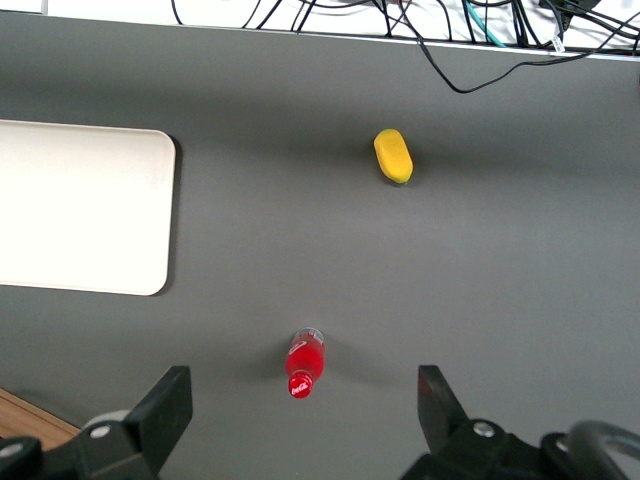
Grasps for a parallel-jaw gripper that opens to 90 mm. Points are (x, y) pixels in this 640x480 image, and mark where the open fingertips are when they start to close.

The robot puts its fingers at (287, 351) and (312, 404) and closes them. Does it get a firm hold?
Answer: Yes

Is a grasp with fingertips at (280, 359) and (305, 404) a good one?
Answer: Yes

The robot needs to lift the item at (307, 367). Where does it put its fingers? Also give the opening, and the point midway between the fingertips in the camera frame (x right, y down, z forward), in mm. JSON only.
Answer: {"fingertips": [[282, 370], [323, 376]], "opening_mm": 51, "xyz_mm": [-26, 164, 473]}

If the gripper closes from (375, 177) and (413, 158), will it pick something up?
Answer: Yes

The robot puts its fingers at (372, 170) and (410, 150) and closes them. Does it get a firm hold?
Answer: Yes

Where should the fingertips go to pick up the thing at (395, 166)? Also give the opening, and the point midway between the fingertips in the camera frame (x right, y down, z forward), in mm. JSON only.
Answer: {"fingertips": [[367, 171], [413, 146]], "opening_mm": 83, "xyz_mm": [104, -128, 606]}

